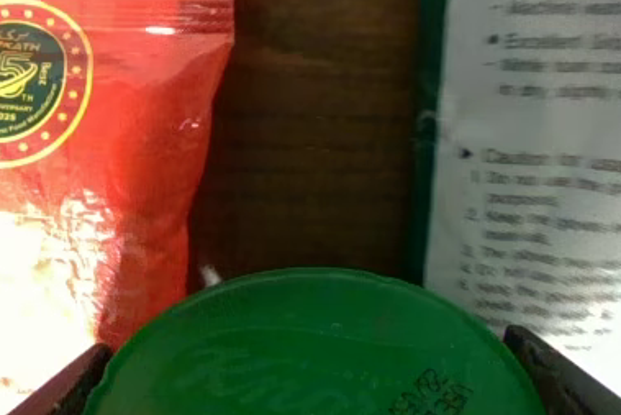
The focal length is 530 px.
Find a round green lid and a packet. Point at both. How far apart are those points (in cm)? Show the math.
Round green lid: pixel (315, 379), depth ~ 7.0 cm
Packet: pixel (5, 25), depth ~ 8.3 cm
Difference in the image plane ~ 7.0 cm
Depth difference = 8.3 - 7.0 = 1.3 cm
Distance = sqrt(difference in the image plane**2 + depth difference**2) = sqrt(7.0**2 + 1.3**2) = 7.1 cm
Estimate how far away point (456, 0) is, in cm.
8.3
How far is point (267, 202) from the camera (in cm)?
10.7
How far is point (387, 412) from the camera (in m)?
0.067
